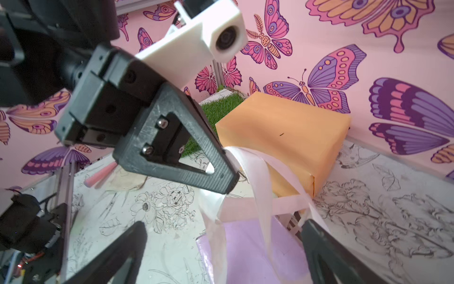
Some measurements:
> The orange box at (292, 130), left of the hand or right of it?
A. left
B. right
B
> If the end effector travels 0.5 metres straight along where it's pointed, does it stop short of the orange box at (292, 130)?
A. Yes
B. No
B
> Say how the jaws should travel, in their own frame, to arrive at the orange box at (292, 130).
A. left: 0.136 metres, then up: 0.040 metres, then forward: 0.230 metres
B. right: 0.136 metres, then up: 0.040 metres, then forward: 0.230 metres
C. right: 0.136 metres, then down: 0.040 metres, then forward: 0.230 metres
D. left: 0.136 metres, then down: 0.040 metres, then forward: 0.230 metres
C
